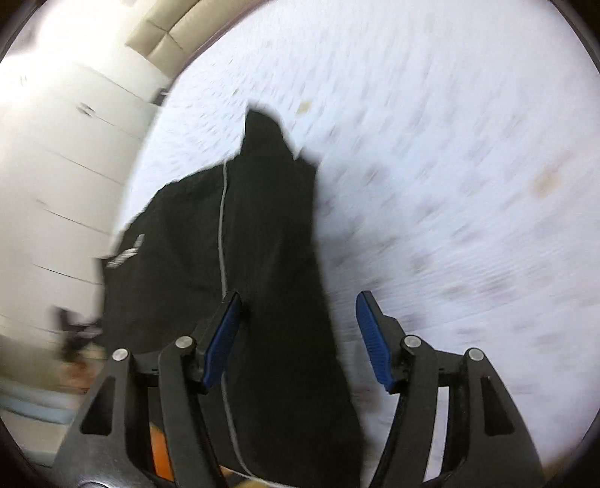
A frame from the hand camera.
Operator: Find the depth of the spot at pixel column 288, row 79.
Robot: Looks like 290 millimetres.
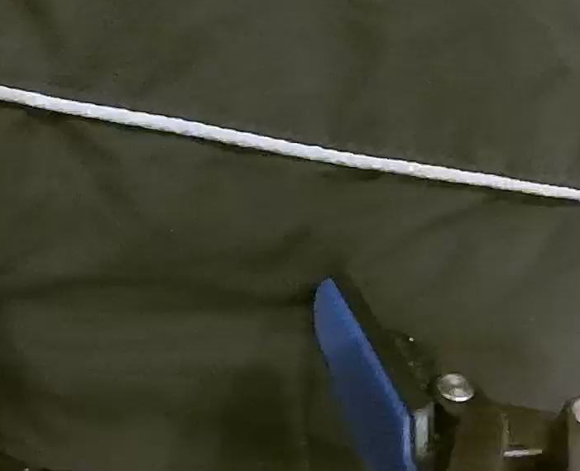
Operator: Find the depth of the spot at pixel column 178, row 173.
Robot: Looks like 131 millimetres.
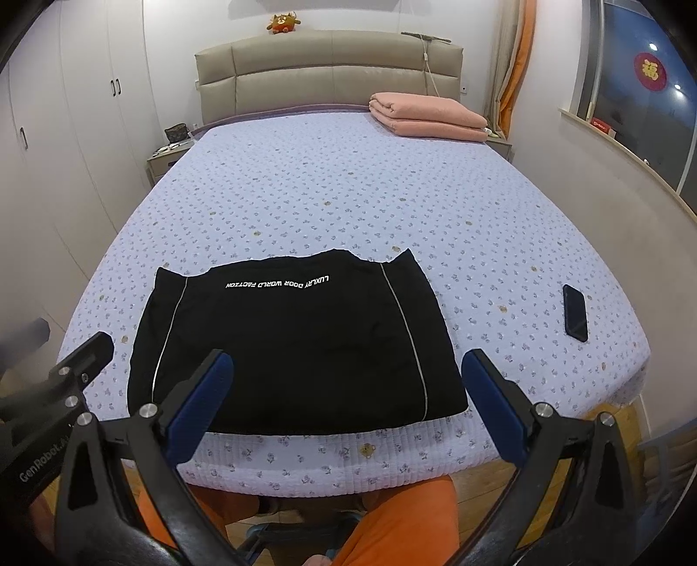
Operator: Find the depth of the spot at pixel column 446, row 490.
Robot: Looks like 297 millimetres.
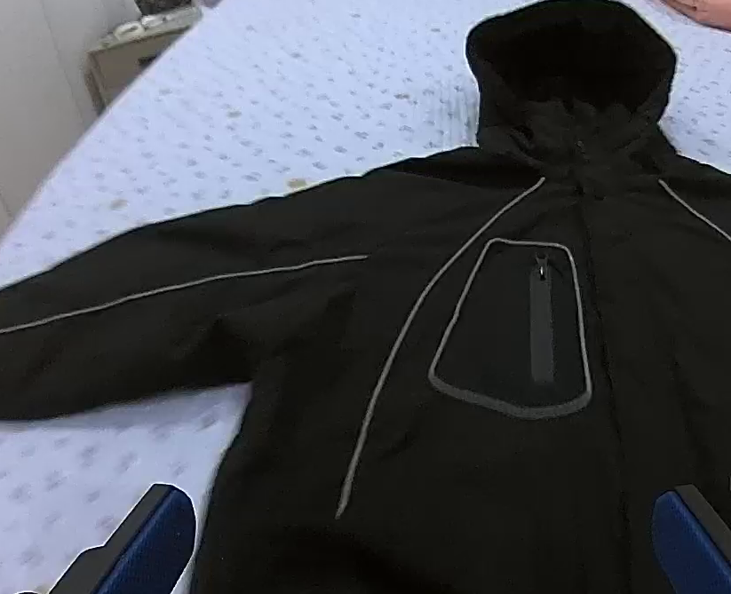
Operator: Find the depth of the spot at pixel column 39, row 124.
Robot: Looks like 1425 millimetres.
